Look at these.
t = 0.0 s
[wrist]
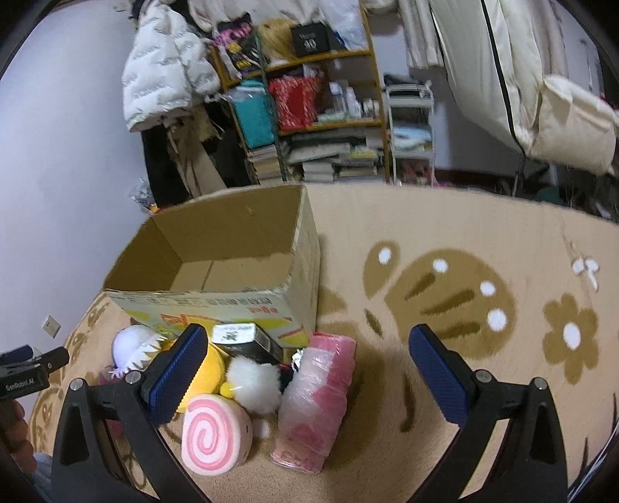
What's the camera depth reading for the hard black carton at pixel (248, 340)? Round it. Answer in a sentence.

The hard black carton at pixel (248, 340) sits about 0.19 m away.

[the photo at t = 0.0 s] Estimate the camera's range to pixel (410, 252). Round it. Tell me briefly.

0.30 m or so.

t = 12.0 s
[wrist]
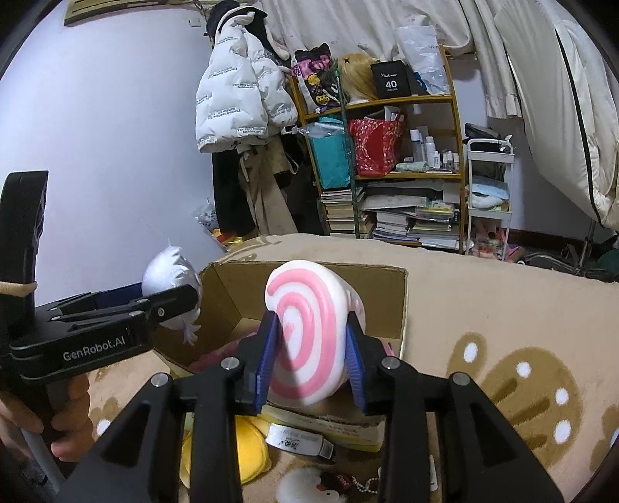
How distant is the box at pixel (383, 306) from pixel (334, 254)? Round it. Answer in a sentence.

It's about 0.26 m.

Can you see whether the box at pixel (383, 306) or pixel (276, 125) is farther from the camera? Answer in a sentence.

Pixel (276, 125) lies farther out.

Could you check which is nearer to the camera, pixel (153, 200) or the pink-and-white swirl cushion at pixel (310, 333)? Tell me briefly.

The pink-and-white swirl cushion at pixel (310, 333).

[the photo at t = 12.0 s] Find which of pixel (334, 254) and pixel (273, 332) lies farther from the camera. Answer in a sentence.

I'd go with pixel (334, 254).

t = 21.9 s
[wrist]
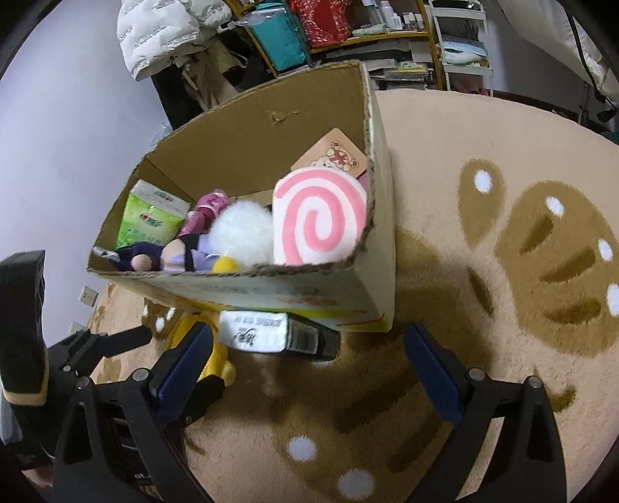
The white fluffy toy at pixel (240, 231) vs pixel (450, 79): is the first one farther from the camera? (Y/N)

N

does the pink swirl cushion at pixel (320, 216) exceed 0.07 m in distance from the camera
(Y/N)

Y

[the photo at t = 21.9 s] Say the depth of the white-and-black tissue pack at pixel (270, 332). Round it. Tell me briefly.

0.11 m from the camera.

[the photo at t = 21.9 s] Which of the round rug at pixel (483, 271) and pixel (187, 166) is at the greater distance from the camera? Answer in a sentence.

My answer is pixel (187, 166).

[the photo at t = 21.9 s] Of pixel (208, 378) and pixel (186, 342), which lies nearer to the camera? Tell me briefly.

Pixel (186, 342), I think.

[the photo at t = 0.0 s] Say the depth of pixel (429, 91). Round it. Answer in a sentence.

I'd say 0.66 m.

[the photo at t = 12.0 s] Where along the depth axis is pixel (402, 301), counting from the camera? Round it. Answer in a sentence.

The depth is 0.22 m.

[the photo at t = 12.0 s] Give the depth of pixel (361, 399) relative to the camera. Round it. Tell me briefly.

0.06 m.

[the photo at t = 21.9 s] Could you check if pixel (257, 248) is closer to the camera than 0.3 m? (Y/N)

Y

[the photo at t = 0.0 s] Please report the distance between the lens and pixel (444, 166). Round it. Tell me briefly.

About 1.14 m.

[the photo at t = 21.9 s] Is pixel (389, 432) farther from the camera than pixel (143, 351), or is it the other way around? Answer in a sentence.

It's pixel (143, 351).

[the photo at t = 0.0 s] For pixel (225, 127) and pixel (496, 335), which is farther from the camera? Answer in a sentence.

My answer is pixel (225, 127).

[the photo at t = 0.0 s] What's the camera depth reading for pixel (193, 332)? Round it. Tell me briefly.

Close to 0.09 m.

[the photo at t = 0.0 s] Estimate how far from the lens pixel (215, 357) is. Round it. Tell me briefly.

Maybe 0.22 m.

